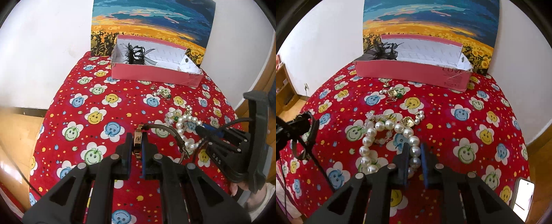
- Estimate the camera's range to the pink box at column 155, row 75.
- 260 mm.
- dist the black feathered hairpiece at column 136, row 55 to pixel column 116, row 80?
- 94 mm.
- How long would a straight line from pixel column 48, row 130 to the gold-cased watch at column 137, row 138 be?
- 170 mm.
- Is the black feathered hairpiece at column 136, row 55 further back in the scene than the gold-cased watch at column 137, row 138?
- Yes.
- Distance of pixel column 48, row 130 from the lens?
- 145 mm.
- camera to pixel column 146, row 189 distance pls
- 121 mm.
